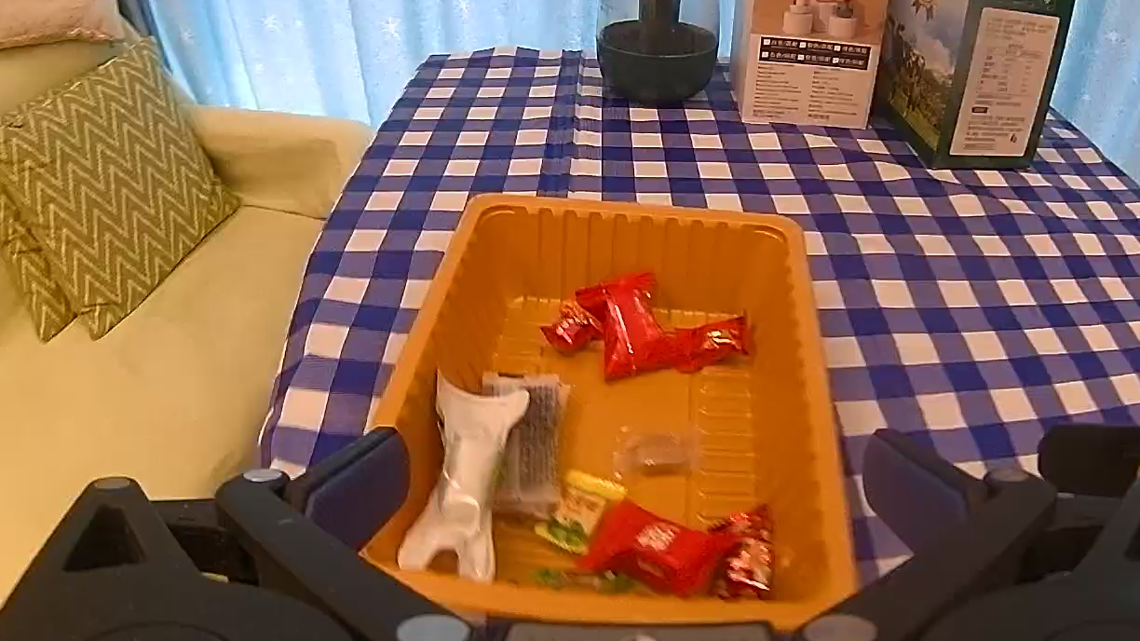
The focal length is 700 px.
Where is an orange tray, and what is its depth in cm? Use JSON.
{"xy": [756, 414], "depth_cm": 38.4}
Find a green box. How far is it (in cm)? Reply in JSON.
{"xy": [979, 22], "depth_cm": 52.6}
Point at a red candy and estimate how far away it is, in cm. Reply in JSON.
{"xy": [637, 544], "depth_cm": 29.5}
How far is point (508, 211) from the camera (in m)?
0.436
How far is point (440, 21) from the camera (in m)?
1.022
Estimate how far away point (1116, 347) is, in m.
0.435
